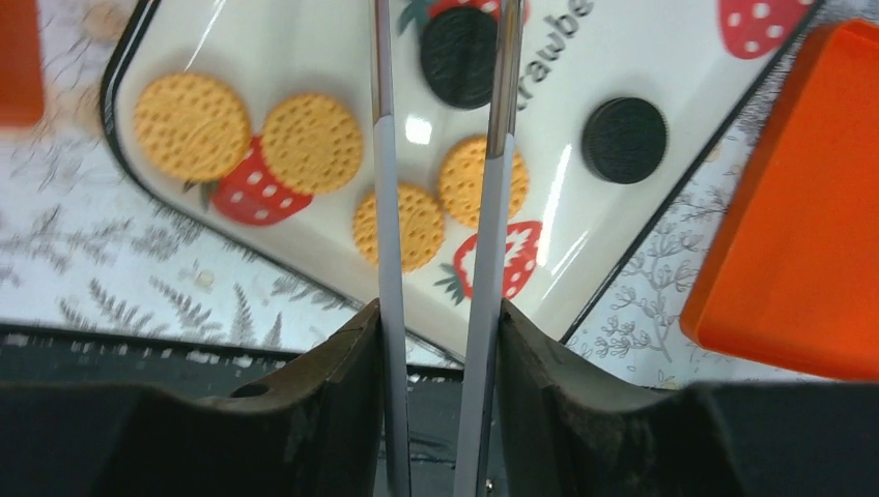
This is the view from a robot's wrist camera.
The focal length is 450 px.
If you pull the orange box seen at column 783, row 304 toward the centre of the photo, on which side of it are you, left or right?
left
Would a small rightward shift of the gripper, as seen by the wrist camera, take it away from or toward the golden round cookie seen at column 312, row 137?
away from
